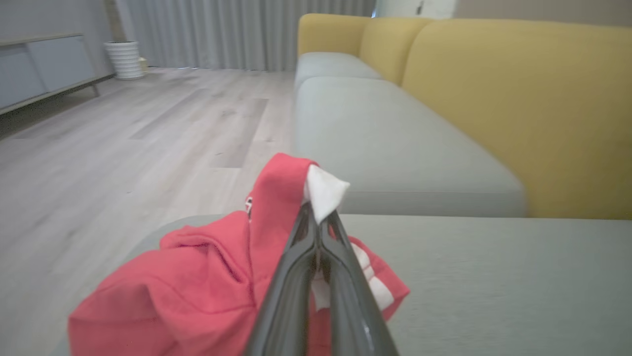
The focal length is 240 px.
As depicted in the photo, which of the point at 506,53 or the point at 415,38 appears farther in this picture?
the point at 415,38

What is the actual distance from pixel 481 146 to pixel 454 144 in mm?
190

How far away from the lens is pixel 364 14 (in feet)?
10.003

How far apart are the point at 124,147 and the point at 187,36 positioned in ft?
8.294

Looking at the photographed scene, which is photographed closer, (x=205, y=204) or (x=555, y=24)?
(x=555, y=24)

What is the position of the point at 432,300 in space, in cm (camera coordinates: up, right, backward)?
(-12.4, 12.9, -26.4)

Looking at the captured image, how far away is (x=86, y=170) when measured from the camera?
43.76 inches

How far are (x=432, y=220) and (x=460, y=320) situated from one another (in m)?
0.185

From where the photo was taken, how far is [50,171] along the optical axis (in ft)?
3.587

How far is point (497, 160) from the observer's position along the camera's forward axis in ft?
2.313

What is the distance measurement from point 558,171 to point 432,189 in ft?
1.015

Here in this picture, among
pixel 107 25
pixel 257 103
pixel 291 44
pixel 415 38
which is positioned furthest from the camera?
pixel 291 44

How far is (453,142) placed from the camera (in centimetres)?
67.6

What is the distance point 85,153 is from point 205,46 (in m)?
2.543

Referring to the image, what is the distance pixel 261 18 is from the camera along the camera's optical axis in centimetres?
300.1

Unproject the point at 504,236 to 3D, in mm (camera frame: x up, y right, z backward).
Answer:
(-73, 289, -363)

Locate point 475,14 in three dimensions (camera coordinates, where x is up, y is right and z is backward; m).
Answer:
(0.943, 0.860, -1.255)

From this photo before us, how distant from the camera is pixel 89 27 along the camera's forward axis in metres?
2.219

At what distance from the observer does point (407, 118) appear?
792 millimetres

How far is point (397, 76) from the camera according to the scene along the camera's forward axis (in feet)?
4.831

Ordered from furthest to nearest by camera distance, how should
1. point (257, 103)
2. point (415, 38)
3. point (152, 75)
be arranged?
point (152, 75) → point (257, 103) → point (415, 38)

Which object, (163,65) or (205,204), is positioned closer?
(205,204)

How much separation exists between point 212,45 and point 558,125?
3.681 metres
